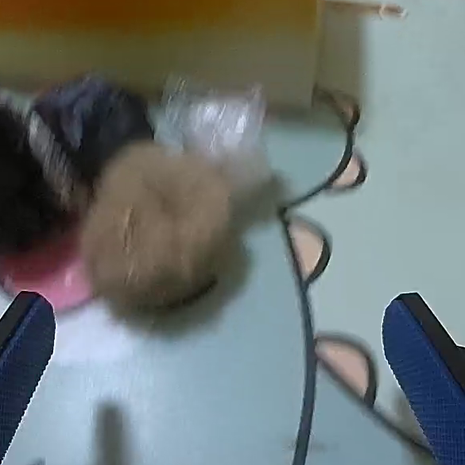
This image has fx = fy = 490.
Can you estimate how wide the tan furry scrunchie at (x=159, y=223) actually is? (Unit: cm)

approximately 4.3 centimeters

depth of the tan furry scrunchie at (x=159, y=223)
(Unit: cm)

approximately 14.4 centimeters

